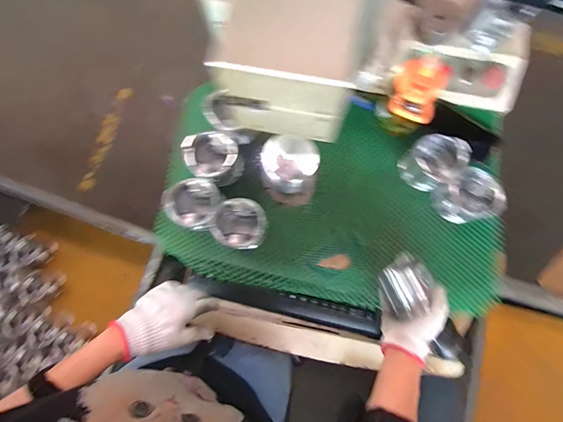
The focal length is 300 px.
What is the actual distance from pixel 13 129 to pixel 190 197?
1304mm

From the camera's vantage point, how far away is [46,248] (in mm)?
1022

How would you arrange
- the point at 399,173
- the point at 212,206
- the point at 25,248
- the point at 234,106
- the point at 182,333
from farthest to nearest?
the point at 25,248 → the point at 399,173 → the point at 212,206 → the point at 182,333 → the point at 234,106

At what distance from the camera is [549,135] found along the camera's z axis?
6.665ft

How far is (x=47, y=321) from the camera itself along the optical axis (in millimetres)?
975

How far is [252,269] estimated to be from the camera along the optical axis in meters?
0.601

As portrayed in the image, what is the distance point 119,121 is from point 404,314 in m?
1.536

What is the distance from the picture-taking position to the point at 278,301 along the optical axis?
27.49 inches

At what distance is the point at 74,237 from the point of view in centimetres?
105.1

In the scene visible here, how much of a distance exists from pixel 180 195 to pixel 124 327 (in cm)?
25.3

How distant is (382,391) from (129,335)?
0.366m

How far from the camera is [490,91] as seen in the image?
637mm

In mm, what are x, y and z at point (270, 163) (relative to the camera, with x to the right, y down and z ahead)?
(-21, -86, 542)

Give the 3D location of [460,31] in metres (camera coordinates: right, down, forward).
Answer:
(0.378, -0.379, 0.632)

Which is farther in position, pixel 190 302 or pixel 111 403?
pixel 190 302

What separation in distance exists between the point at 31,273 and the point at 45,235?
130 millimetres

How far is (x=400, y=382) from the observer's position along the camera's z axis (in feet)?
1.429

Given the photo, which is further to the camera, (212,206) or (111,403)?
(212,206)

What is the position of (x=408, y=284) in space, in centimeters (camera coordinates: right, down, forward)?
(21.6, 12.5, 51.1)

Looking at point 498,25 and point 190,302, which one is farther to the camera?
point 498,25

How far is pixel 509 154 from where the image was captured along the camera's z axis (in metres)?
2.166

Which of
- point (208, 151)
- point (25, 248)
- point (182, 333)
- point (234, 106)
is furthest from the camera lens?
point (25, 248)

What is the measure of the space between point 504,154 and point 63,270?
2702 millimetres
